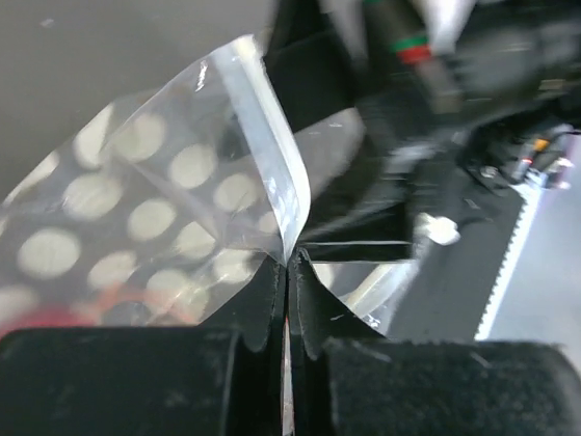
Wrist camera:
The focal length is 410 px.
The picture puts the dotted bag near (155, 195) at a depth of 29.3 cm.
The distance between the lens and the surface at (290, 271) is 12.1 cm.
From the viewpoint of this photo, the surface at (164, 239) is 28.9 cm away.
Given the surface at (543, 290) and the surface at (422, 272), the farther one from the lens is the surface at (543, 290).
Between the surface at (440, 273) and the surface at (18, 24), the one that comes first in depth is the surface at (18, 24).
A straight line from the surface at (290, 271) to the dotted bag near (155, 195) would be 20.0 cm long.
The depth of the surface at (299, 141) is 35.9 cm.
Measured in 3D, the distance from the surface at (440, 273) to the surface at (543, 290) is 15.2 cm.
